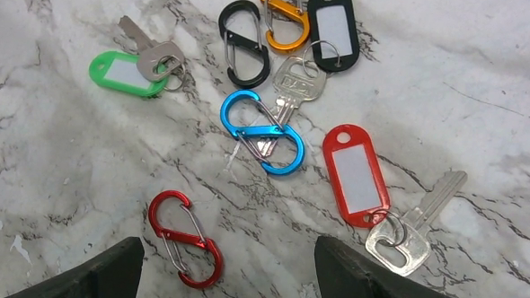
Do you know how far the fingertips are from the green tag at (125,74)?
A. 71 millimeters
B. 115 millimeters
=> B
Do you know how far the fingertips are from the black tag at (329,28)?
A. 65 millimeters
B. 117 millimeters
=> B
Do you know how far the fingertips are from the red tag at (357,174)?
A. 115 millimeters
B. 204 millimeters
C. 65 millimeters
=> C
